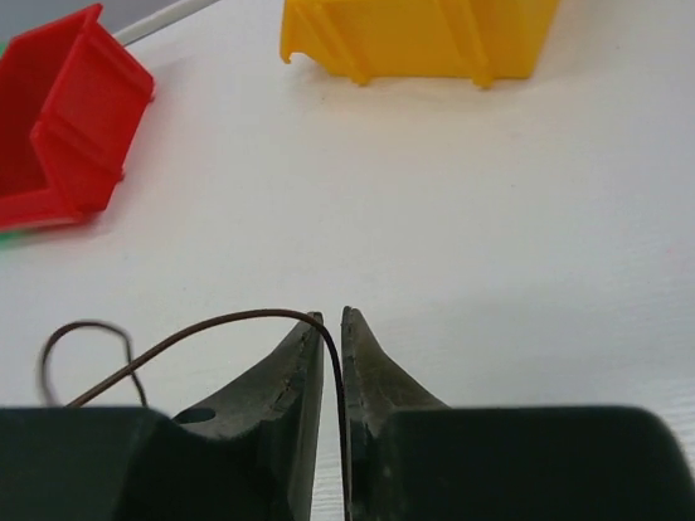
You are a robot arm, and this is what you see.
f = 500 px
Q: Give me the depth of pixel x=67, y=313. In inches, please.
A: Approx. 15 in
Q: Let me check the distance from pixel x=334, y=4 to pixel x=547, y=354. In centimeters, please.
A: Approx. 22 cm
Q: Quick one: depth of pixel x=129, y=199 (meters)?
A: Approx. 0.40 m
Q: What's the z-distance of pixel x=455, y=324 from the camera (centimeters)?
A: Approx. 24 cm
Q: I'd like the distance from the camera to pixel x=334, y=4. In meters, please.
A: Approx. 0.28 m
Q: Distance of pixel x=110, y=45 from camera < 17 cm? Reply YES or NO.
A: NO
